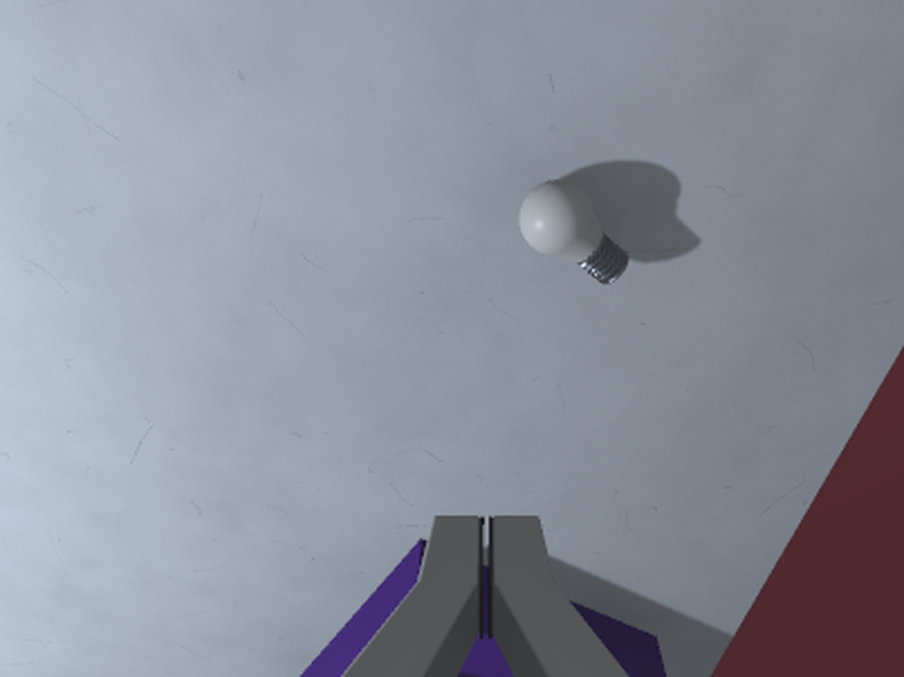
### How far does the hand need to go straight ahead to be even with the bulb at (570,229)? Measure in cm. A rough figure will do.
11 centimetres

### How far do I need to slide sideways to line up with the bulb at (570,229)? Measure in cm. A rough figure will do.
3 centimetres to the right

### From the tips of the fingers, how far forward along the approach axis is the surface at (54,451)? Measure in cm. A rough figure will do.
13 centimetres

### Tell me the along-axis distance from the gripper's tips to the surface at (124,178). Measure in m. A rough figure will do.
0.14 metres

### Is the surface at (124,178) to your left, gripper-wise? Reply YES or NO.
YES

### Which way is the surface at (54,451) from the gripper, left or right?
left

